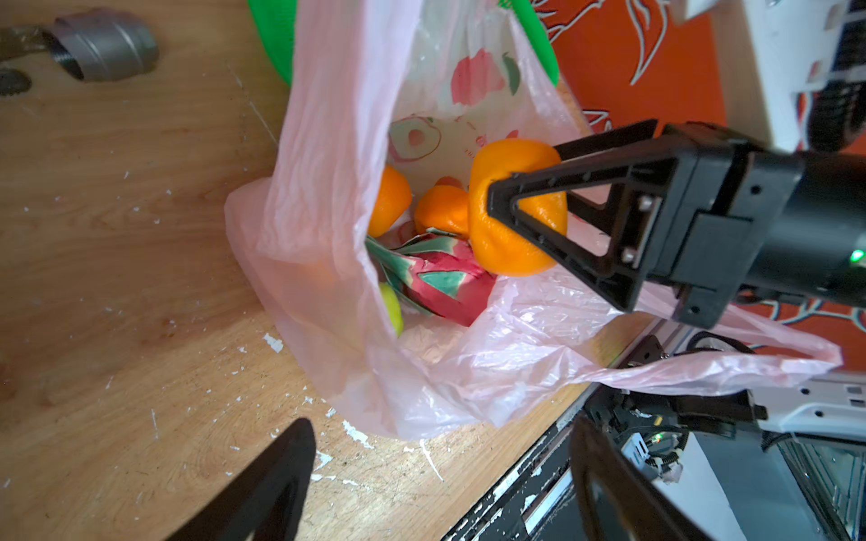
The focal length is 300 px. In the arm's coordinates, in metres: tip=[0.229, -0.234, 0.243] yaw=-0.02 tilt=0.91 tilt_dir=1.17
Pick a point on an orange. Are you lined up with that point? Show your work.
Orange: pixel (511, 244)
Going straight down, the gripper lands at: (342, 400)
Gap right in the picture ≈ 0.068 m
Gap up in the picture ≈ 0.088 m
Picture right, in the arm's axes = (cos(yaw), sin(yaw)) = (cos(-0.02), sin(-0.02)) = (1.000, -0.020)
Picture up, in the arm's axes = (-sin(yaw), cos(yaw)) = (0.020, 1.000)
Move = gap right × picture right + gap up × picture up = 0.068 × (1.000, -0.020) + 0.088 × (0.020, 1.000) = (0.070, 0.087) m
Target = tip + move = (0.229, -0.234) + (0.070, 0.087) = (0.299, -0.147) m
Length of the move = √(0.070² + 0.087²) = 0.112 m
Lined up (within 0.02 m)? 0.112 ≥ 0.02, so no
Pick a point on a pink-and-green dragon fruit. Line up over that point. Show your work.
Pink-and-green dragon fruit: pixel (445, 281)
Going straight down, the gripper lands at: (342, 400)
Gap right in the picture ≈ 0.080 m
Gap up in the picture ≈ 0.098 m
Picture right, in the arm's axes = (cos(yaw), sin(yaw)) = (cos(-0.02), sin(-0.02)) = (1.000, -0.020)
Picture up, in the arm's axes = (-sin(yaw), cos(yaw)) = (0.020, 1.000)
Move = gap right × picture right + gap up × picture up = 0.080 × (1.000, -0.020) + 0.098 × (0.020, 1.000) = (0.082, 0.096) m
Target = tip + move = (0.229, -0.234) + (0.082, 0.096) = (0.311, -0.138) m
Length of the move = √(0.082² + 0.096²) = 0.126 m
Lined up before moving (within 0.02 m)? 0.126 ≥ 0.02, so no
